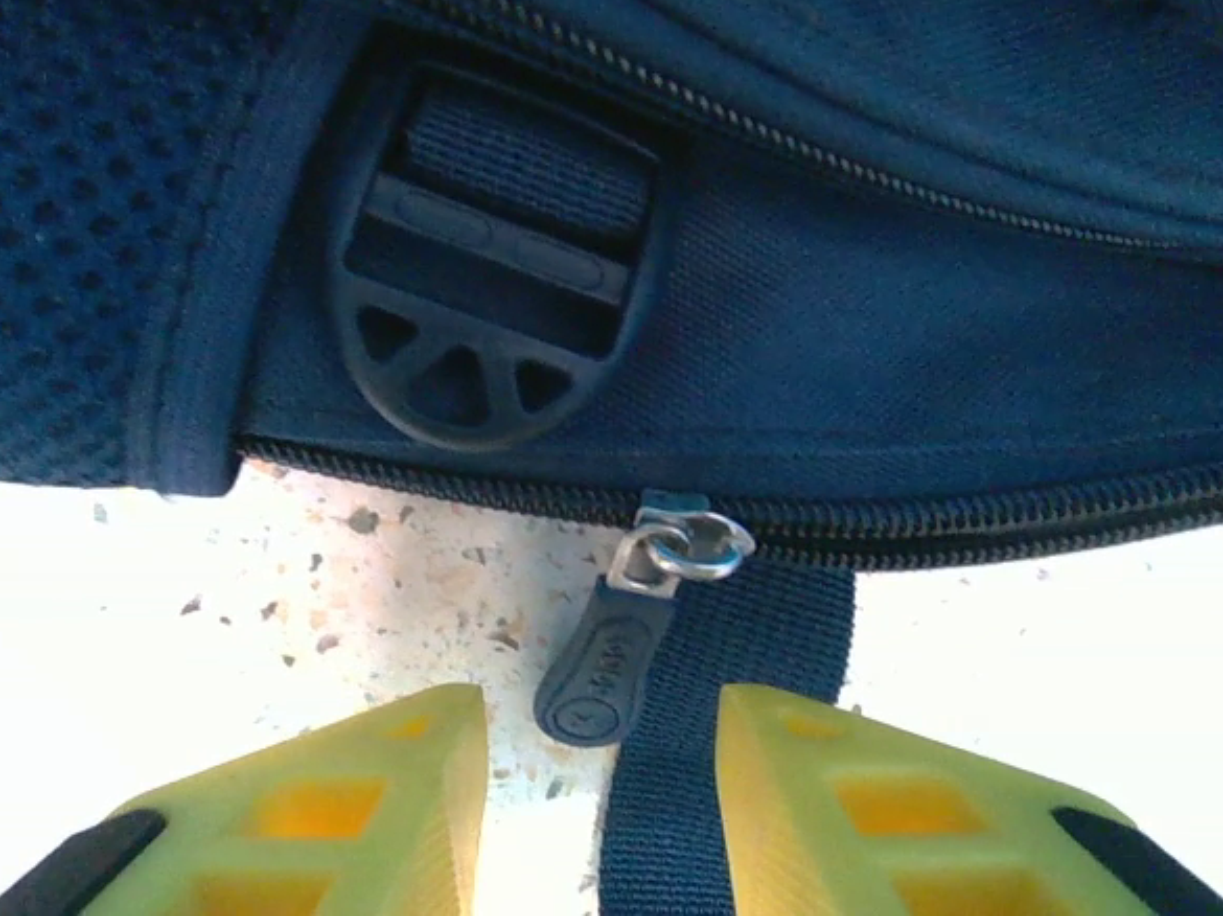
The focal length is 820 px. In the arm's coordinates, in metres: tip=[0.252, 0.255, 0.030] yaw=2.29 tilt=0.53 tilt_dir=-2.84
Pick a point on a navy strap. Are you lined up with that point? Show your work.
Navy strap: pixel (674, 789)
Spot straight below the gripper: (583, 698)
Gap right in the picture ~ 0.014 m
Gap up in the picture ~ -0.016 m
Picture right, in the arm's axes = (cos(yaw), sin(yaw)) = (cos(2.29), sin(2.29)) = (-0.659, 0.752)
Picture up, in the arm's axes = (-sin(yaw), cos(yaw)) = (-0.752, -0.659)
Move = gap right * picture right + gap up * picture up = 0.014 * (-0.659, 0.752) + (-0.016) * (-0.752, -0.659) = (0.003, 0.021) m
New position = tip + move = (0.252, 0.255) + (0.003, 0.021) = (0.255, 0.276) m
Length of the move = sqrt(0.003**2 + 0.021**2) = 0.021 m
Lined up (within 0.02 m)? 0.021 >= 0.02, so no
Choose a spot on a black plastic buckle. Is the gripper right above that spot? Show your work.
Black plastic buckle: pixel (483, 310)
Spot straight below the gripper: (583, 698)
Gap right in the picture ~ -0.014 m
Gap up in the picture ~ 0.044 m
Picture right, in the arm's axes = (cos(yaw), sin(yaw)) = (cos(2.29), sin(2.29)) = (-0.659, 0.752)
Picture up, in the arm's axes = (-sin(yaw), cos(yaw)) = (-0.752, -0.659)
Move = gap right * picture right + gap up * picture up = -0.014 * (-0.659, 0.752) + 0.044 * (-0.752, -0.659) = (-0.024, -0.040) m
New position = tip + move = (0.252, 0.255) + (-0.024, -0.040) = (0.228, 0.215) m
Length of the move = sqrt((-0.024)**2 + (-0.040)**2) = 0.047 m
Lined up (within 0.02 m)? 0.047 >= 0.02, so no
